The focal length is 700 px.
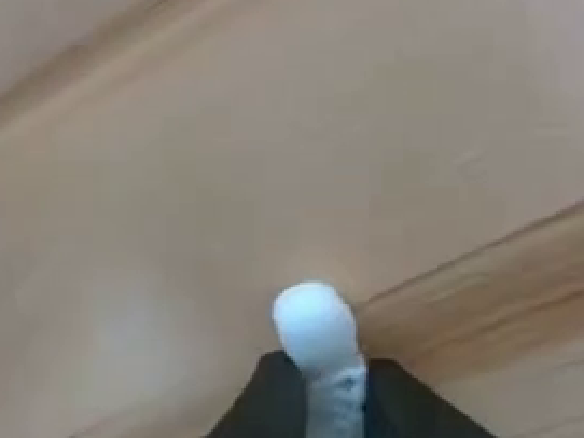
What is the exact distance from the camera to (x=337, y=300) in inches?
4.31

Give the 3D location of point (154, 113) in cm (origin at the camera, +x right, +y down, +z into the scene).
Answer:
(-2.2, -1.7, 11.2)

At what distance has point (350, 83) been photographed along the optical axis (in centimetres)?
10.6

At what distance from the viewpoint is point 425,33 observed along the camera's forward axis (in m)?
0.103

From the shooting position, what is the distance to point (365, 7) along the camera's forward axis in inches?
4.09

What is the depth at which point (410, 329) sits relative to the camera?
112 mm

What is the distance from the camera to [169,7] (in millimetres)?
108

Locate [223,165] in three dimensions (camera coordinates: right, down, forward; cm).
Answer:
(-1.1, -0.8, 11.2)

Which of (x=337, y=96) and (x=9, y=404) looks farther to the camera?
(x=9, y=404)

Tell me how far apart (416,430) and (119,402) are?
6.4cm

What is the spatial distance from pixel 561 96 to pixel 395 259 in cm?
3.4

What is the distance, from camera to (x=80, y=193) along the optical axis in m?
0.117

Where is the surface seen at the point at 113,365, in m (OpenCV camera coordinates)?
(-0.032, 0.026, 0.123)

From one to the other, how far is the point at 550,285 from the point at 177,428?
68mm

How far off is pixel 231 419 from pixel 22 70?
6.9 cm

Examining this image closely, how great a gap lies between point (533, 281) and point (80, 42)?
80 millimetres

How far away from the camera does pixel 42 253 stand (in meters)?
0.120

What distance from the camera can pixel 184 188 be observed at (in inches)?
4.48

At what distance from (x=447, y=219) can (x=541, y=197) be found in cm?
1.4

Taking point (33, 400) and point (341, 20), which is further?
point (33, 400)
